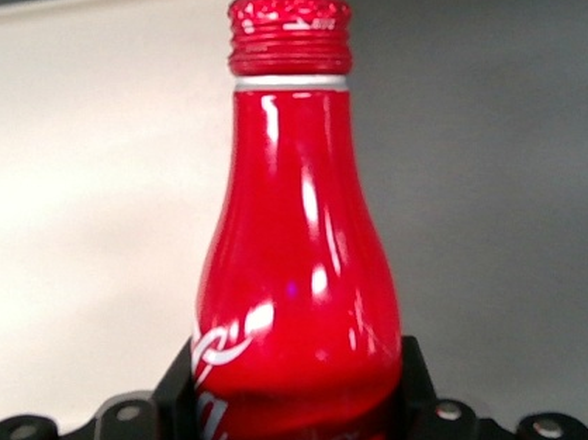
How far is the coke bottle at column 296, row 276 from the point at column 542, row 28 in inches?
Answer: I get 9.8 inches.
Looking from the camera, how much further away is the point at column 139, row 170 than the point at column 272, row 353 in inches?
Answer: 8.0 inches more distance.
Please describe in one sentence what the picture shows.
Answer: The picture shows a close view of a shiny red bottle with a red cap and partial white lettering, positioned between black gripper parts in front of a plain pale and grey background.
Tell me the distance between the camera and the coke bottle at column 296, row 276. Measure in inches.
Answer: 4.8 inches, roughly.
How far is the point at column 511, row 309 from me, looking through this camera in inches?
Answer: I'd estimate 12.8 inches.
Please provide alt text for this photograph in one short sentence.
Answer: A glossy red bottle with white script lettering stands upright between black gripper parts.
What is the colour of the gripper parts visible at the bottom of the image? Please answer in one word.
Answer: Black
